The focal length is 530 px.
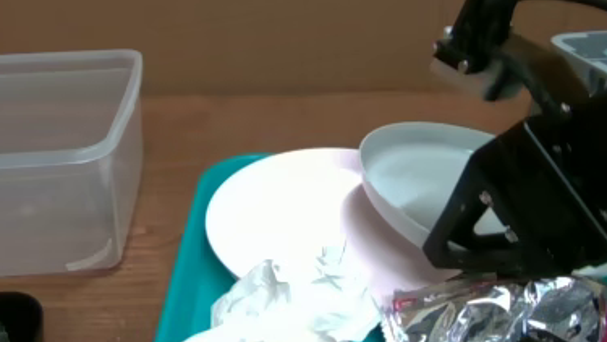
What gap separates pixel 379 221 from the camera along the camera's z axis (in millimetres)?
401

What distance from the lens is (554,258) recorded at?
24.0cm

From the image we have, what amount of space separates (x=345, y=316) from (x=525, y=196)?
0.097m

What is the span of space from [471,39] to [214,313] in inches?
7.40

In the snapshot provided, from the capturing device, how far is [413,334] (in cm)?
28.4

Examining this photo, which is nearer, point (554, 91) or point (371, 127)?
point (554, 91)

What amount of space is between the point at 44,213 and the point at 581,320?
304 mm

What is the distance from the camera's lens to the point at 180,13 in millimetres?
578

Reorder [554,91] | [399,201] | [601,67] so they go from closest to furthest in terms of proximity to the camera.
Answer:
1. [554,91]
2. [399,201]
3. [601,67]

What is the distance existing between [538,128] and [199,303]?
21.6cm

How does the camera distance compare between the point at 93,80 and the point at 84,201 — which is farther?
the point at 93,80

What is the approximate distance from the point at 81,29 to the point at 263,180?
12.77 inches

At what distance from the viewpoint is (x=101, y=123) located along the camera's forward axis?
0.457m

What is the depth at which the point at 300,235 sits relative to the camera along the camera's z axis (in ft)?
1.261

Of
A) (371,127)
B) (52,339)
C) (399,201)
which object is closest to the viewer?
(52,339)

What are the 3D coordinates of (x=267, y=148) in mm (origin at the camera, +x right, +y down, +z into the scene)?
(-35, -22, 510)

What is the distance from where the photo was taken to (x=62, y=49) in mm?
596

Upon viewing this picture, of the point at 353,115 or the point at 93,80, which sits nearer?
the point at 93,80

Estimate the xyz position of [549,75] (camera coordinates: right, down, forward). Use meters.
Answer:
(0.116, -0.045, 0.256)

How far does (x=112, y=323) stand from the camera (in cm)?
31.5

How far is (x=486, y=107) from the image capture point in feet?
1.945

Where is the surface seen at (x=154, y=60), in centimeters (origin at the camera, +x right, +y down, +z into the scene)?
(-17.5, -12.9, 60.5)

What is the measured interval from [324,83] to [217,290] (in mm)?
349
